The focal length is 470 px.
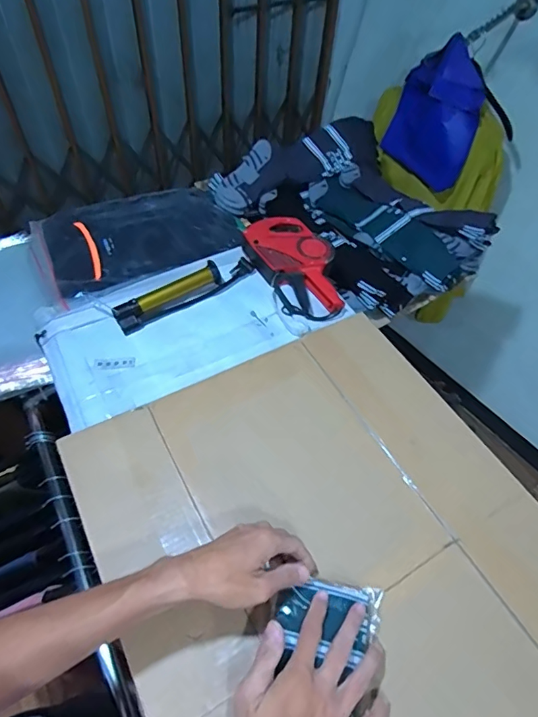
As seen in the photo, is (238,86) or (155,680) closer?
(155,680)

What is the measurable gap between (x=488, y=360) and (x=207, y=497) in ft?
4.771

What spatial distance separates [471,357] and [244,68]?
1410 mm

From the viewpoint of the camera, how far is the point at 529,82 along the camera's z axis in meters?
1.341

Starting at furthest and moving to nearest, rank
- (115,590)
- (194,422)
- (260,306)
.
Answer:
(260,306)
(194,422)
(115,590)

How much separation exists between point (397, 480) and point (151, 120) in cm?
171.6

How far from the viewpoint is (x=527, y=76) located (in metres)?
1.339

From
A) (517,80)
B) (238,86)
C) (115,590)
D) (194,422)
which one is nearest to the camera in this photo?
(115,590)

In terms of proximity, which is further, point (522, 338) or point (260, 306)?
point (522, 338)

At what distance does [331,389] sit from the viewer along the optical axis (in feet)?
2.253

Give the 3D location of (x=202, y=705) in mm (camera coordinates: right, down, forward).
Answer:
(-66, 342, 462)

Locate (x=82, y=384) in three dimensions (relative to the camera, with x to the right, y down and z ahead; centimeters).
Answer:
(-27.2, 3.8, 68.6)

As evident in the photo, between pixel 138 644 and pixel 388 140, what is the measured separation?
4.784 ft

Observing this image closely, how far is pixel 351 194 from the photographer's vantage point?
112.7 cm

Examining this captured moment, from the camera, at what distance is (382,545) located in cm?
55.4

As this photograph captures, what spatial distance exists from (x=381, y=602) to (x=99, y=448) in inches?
15.46

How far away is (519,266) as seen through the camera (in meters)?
1.566

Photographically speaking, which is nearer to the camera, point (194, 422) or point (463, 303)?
point (194, 422)

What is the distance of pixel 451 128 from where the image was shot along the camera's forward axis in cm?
123.6

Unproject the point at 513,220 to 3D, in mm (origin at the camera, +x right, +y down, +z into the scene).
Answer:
(780, -440, 1496)

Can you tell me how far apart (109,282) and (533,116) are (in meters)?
1.296

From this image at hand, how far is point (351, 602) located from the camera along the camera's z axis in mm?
500

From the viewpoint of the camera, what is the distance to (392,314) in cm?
92.7
